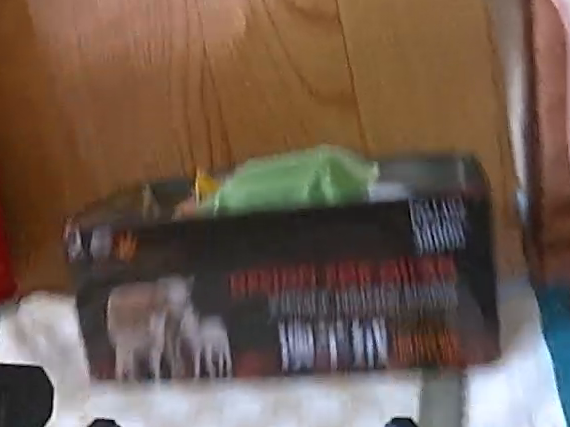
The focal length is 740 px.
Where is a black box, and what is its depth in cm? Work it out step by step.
Position in the image: (386, 281)
Edge pixels: (75, 285), (493, 258)
Size in pixels = √((493 − 75)² + (285 − 258)²) = 419 px
True size ≈ 21.0 cm
Depth = focal length × true size / size in pixels = 740 × 21.0 / 419 = 37.1 cm
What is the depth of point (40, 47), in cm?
51.2
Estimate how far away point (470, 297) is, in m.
0.34
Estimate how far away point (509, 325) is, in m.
0.36
